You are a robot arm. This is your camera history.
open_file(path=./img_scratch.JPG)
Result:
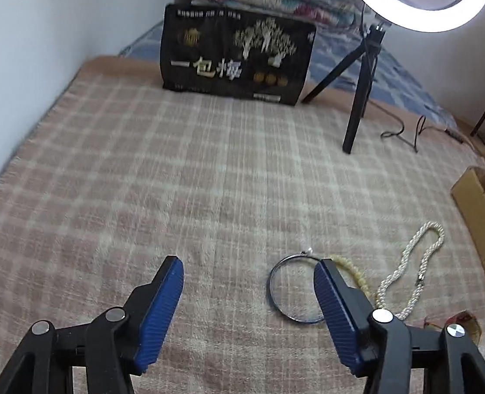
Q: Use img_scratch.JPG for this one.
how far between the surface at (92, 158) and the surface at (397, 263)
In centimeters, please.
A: 38.3 centimeters
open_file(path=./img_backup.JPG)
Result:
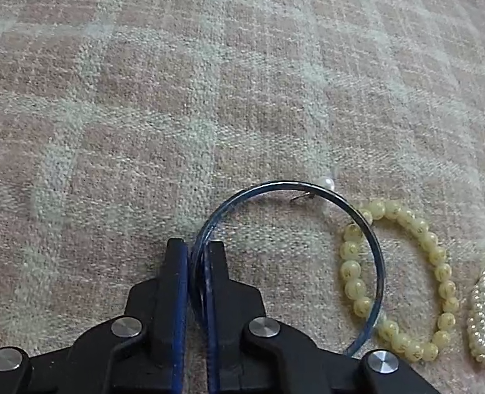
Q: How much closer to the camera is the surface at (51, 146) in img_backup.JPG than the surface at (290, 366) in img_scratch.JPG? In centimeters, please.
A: 6.4 centimeters
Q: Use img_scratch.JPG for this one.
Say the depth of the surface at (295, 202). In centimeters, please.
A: 30.1 centimeters
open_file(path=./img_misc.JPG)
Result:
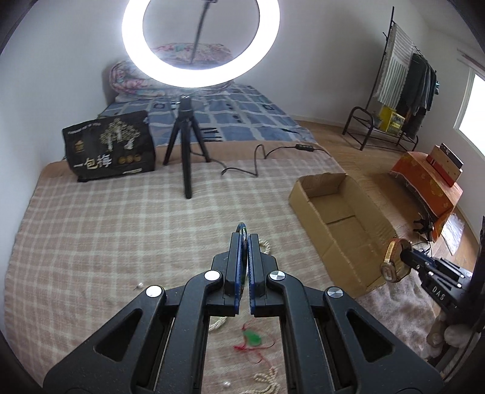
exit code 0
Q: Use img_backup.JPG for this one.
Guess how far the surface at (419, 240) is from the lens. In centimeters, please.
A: 15.0 centimeters
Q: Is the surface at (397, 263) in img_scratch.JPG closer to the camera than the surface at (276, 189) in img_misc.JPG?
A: Yep
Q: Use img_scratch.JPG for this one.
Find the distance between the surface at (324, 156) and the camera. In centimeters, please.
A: 36.8 centimeters
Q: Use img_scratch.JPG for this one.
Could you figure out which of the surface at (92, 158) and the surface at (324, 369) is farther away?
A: The surface at (92, 158)
